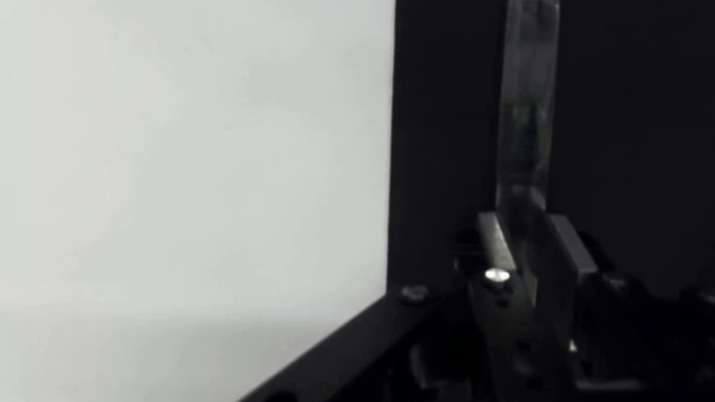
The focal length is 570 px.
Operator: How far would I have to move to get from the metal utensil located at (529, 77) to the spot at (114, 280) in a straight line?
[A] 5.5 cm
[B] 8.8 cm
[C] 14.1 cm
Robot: [C] 14.1 cm
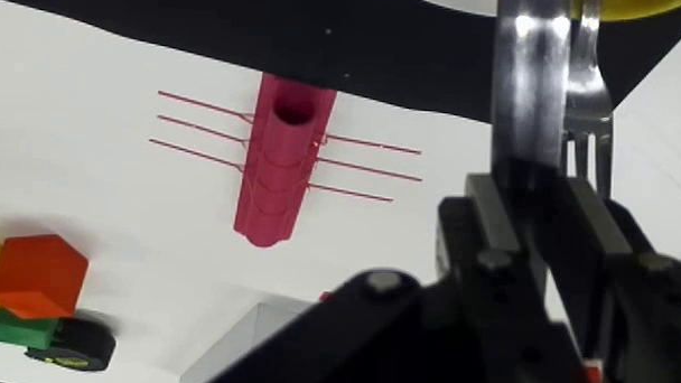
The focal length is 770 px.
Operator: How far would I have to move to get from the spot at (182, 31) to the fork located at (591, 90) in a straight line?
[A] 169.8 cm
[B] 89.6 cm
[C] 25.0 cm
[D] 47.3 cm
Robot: [C] 25.0 cm
